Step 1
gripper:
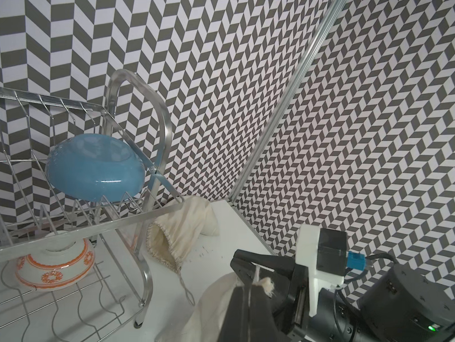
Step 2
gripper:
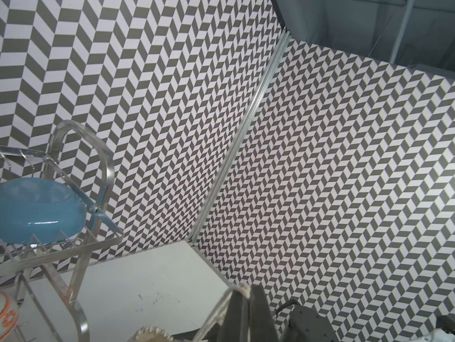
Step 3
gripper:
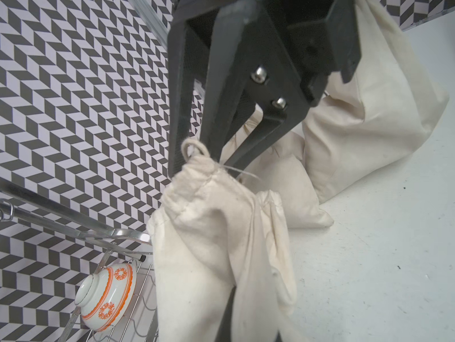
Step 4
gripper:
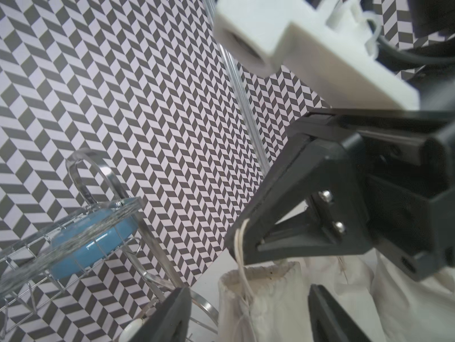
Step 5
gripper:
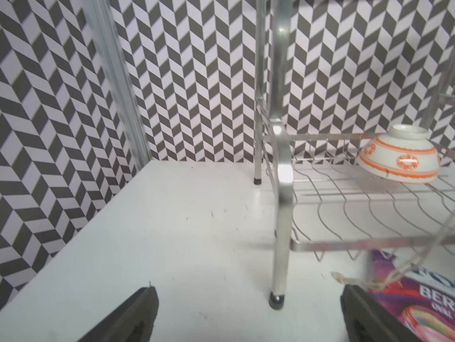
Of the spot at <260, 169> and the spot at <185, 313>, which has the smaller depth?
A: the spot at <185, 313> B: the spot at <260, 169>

A

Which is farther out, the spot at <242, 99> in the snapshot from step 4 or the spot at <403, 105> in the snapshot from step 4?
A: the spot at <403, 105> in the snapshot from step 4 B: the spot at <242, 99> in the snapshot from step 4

B

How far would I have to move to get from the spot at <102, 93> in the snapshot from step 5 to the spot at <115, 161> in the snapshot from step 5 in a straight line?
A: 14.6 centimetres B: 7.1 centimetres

A

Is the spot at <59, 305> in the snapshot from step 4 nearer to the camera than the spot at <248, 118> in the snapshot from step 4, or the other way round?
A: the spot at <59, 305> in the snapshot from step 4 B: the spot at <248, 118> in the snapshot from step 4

A

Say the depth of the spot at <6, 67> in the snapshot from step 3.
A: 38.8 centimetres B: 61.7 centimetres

A

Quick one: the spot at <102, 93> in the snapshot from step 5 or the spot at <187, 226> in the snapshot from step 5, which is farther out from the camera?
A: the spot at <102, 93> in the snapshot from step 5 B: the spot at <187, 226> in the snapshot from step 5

A

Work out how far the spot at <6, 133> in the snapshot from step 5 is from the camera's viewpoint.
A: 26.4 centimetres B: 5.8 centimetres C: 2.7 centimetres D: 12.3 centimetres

A

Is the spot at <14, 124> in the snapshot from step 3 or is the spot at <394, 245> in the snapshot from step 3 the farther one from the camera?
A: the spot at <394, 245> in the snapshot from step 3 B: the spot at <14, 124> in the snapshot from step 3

B

